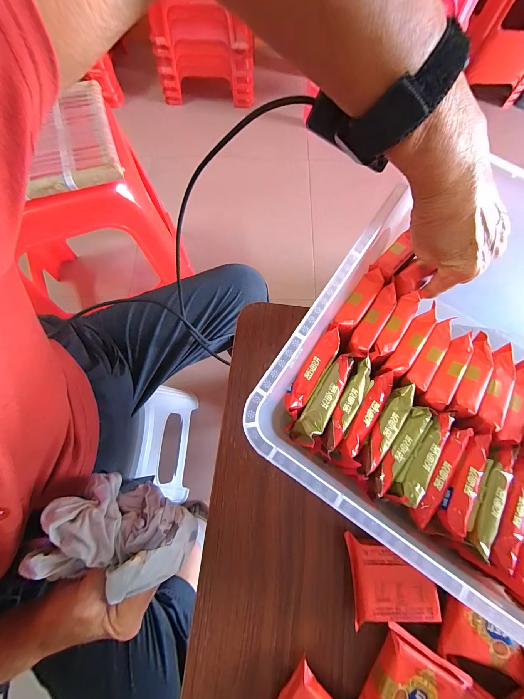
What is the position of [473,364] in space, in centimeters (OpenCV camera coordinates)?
(19.6, 1.4, 27.5)

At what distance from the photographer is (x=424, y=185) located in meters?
0.198

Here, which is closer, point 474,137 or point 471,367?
point 474,137

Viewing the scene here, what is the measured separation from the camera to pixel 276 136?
1.180 m

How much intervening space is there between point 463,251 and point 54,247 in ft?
3.416

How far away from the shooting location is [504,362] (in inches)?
10.82

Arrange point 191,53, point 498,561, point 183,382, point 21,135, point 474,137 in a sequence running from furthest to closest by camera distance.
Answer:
point 191,53, point 183,382, point 498,561, point 474,137, point 21,135

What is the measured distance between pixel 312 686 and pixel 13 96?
1.359 ft

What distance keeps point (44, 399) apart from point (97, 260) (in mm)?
865

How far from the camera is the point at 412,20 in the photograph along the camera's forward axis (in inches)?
5.39

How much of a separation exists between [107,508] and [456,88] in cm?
38.2

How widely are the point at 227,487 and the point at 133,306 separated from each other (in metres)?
0.329

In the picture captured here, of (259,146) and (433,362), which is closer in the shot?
(433,362)

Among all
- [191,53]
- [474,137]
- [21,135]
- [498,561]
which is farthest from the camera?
[191,53]

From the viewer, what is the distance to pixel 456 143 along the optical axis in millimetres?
177

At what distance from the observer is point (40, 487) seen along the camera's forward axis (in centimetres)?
29.3

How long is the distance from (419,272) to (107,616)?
41.5 centimetres

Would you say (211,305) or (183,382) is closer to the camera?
(211,305)

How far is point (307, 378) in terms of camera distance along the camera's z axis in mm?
252

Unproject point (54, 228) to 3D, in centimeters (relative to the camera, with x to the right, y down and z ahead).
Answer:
(-35.6, -20.7, 50.6)

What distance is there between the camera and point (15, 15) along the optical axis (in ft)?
0.340

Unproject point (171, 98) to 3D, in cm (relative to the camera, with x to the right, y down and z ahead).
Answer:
(-36.1, -99.8, 117.6)

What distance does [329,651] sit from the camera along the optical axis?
26.1cm
